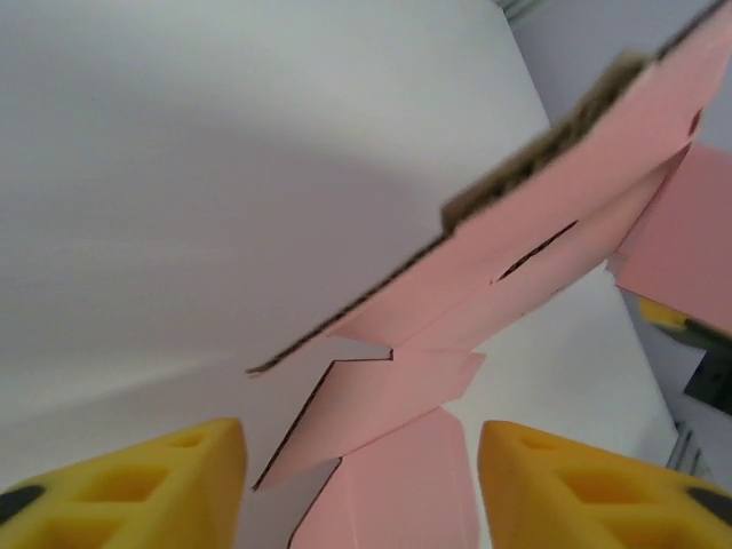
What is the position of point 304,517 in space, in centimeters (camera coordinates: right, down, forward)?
(-2.6, 11.1, 20.3)

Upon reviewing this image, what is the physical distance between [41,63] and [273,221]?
4.95 inches

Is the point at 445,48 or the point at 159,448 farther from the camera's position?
the point at 445,48

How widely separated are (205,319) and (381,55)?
32.2cm

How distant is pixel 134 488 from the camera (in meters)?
0.072

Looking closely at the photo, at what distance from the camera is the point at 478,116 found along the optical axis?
54.4 centimetres

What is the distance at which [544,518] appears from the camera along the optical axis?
0.060 meters

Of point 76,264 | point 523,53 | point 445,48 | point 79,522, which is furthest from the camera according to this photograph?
point 523,53

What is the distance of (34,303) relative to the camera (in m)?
0.163

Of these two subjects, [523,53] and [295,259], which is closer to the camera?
[295,259]

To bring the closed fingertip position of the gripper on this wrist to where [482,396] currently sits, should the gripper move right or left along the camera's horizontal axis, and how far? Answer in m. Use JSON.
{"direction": "right", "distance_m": 0.091}

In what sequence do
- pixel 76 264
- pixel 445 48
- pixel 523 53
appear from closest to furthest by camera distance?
pixel 76 264 < pixel 445 48 < pixel 523 53

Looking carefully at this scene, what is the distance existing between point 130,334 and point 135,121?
0.105 meters

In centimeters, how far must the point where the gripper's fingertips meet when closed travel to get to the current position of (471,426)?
25.4

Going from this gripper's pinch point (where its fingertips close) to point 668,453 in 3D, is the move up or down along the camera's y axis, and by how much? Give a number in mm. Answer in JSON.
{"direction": "down", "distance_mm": 214}

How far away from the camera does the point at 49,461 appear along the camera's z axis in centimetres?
15.1

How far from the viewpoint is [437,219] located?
1.281 ft

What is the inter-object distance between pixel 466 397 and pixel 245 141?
9.15 inches

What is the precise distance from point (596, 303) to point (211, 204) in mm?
559

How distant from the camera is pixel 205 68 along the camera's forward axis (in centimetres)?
25.9

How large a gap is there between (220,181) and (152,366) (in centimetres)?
10.5

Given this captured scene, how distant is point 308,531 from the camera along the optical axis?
0.201 m

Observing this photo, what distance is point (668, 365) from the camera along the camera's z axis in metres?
0.674

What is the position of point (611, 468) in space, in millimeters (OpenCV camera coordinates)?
(39, 31, 70)

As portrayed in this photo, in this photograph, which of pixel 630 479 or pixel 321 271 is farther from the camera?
pixel 321 271

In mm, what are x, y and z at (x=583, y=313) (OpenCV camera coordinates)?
(283, 50, 569)

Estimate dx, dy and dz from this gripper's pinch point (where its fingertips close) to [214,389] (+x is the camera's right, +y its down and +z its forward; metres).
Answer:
(-0.068, 0.017, 0.107)
